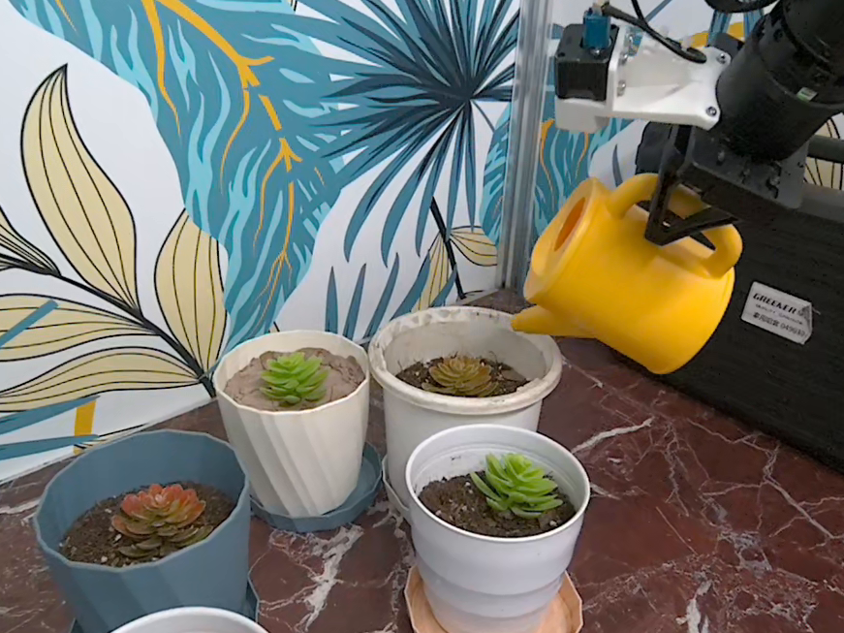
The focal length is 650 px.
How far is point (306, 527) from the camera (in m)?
0.587
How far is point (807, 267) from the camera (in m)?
0.631
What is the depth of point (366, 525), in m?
0.598
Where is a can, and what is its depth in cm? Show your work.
Pixel: (630, 280)
Endpoints: (540, 236), (730, 298)
Size in pixels = sqrt((730 - 540)^2 + (298 - 236)^2) = 200 px
Actual size ≈ 13.8 cm
Distance from the camera = focal length * actual size / size in pixels = 650 * 13.8 / 200 = 44.9 cm
